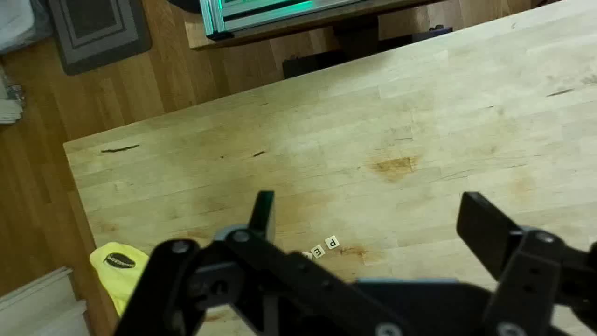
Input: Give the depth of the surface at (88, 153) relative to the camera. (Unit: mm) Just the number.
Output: 647
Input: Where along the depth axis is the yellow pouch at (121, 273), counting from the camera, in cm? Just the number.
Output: 67.9
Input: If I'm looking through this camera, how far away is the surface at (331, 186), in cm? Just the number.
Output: 55.3
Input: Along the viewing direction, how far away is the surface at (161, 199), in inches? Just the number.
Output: 24.7
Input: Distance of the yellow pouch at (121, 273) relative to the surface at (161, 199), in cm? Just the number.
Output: 18.8
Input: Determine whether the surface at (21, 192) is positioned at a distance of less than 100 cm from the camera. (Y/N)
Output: N
